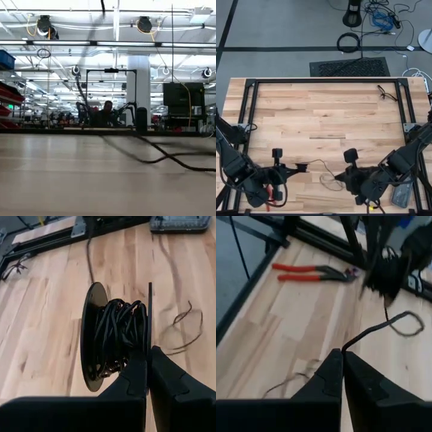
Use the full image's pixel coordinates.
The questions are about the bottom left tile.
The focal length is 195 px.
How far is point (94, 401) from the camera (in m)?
0.04
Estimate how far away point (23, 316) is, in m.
0.54
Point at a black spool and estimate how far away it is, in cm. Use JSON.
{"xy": [112, 343], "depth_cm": 11.9}
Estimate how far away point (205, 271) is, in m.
0.43
